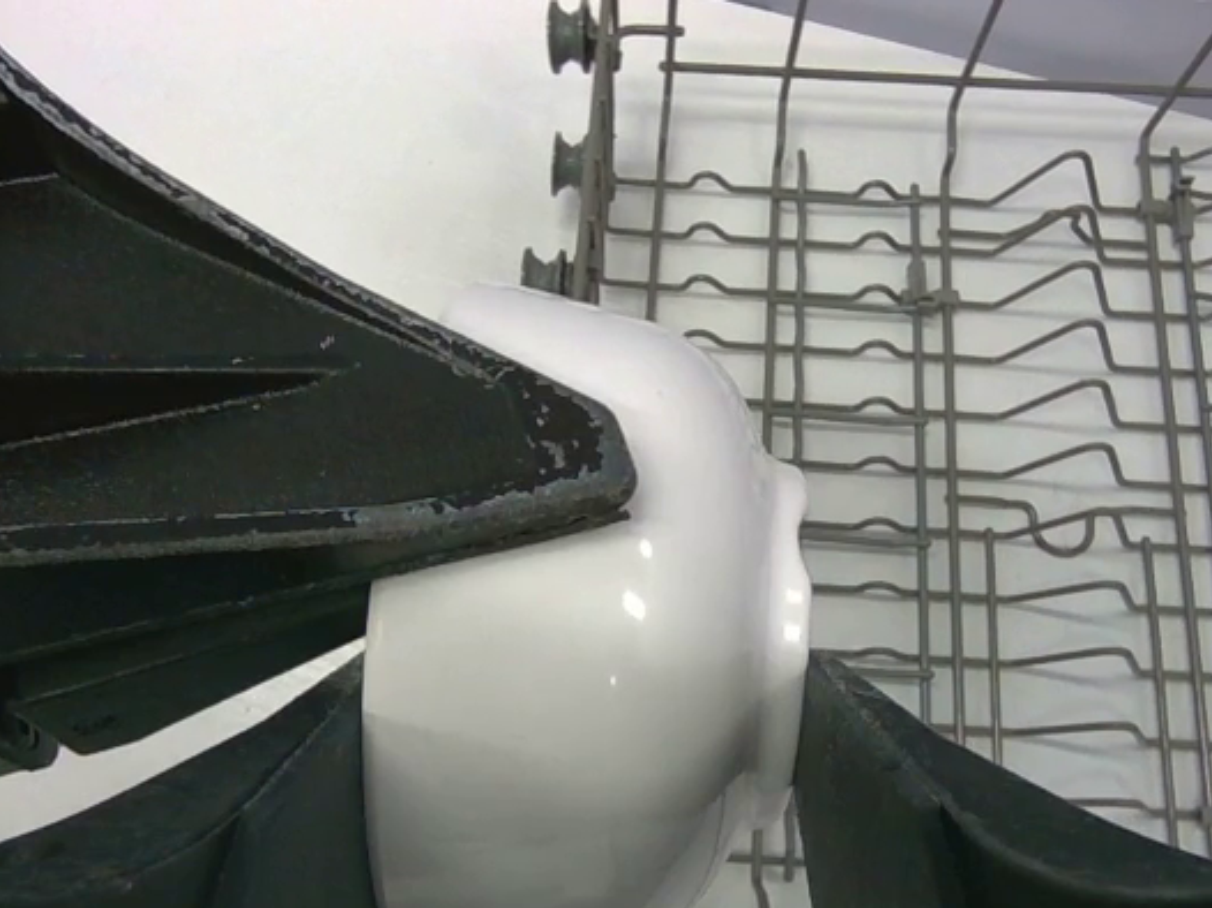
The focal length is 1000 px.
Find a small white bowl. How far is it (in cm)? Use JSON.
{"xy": [586, 657], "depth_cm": 11.4}
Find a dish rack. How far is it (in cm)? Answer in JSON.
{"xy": [1157, 358], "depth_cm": 46.5}
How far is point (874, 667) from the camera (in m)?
0.422
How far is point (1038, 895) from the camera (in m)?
0.065
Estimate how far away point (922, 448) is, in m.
0.452
